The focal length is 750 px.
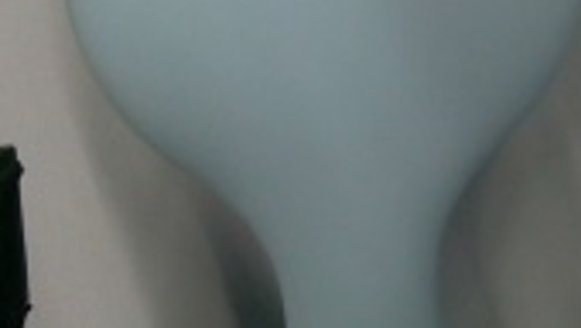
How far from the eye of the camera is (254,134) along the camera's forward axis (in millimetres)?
95

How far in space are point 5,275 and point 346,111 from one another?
4.4cm

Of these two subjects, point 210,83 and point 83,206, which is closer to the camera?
point 210,83

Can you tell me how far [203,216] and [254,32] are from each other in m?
0.045

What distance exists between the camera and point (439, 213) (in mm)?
97

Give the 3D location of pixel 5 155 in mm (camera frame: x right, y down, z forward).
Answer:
(-31, -1, 83)

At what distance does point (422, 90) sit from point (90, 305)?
69mm

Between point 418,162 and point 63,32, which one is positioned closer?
point 418,162

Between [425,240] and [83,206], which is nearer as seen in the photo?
[425,240]

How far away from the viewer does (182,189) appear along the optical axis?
0.424 feet

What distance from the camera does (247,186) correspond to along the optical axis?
9.7 cm

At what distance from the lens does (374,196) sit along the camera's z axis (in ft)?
0.311

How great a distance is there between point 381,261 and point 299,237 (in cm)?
1.1

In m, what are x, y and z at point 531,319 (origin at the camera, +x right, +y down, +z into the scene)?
(0.040, 0.025, 0.123)

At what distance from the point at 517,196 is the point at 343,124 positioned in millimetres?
46

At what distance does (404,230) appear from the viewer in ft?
0.313

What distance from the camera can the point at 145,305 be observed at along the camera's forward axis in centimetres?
12.7

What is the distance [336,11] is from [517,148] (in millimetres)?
51

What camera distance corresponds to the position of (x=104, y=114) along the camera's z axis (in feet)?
0.433

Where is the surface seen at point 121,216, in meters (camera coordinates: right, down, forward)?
(-0.029, 0.009, 0.129)

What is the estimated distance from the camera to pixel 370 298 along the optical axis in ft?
0.312
